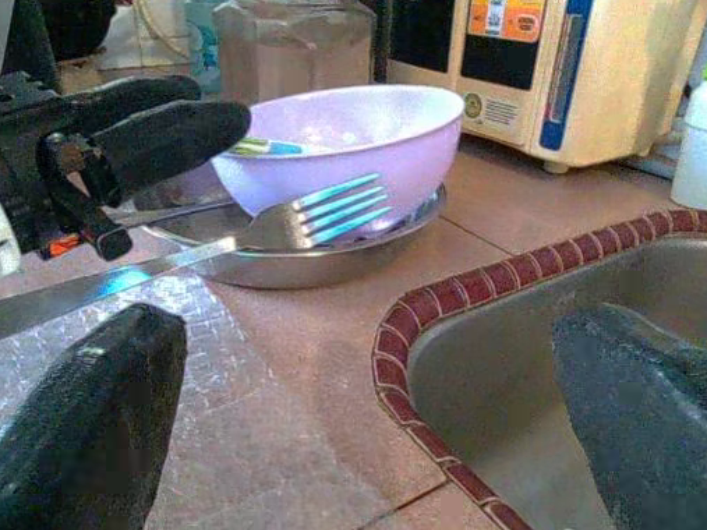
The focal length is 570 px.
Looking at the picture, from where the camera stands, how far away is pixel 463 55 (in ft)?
1.48

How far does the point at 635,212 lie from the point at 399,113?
0.576 feet

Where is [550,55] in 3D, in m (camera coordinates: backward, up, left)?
(-0.391, 0.142, -0.132)

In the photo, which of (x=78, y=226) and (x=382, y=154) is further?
(x=382, y=154)

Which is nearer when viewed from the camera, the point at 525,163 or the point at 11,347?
the point at 11,347

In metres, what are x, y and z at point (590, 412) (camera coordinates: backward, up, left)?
(-0.089, -0.023, -0.037)

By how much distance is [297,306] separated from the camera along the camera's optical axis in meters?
0.26

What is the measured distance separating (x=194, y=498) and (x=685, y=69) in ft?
1.54

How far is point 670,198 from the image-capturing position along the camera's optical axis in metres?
0.41

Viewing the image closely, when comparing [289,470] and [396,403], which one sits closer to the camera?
[289,470]

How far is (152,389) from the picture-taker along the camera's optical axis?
79mm

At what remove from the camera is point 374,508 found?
6.47 inches

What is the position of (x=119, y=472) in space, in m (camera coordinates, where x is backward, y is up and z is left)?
(-0.068, -0.026, 0.029)

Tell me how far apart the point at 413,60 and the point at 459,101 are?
0.22 meters

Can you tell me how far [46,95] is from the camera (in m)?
0.19

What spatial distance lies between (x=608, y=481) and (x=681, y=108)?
480 mm

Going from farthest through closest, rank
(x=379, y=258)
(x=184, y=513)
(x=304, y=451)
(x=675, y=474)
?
(x=379, y=258), (x=304, y=451), (x=184, y=513), (x=675, y=474)

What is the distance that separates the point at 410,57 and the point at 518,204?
190 millimetres

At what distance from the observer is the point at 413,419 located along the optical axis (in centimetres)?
20.2

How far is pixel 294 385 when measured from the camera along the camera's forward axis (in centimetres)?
21.3

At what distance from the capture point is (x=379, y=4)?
1.714 ft

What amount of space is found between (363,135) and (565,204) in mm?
148

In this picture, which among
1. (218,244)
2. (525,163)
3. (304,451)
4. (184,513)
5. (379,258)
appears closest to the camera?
(184,513)
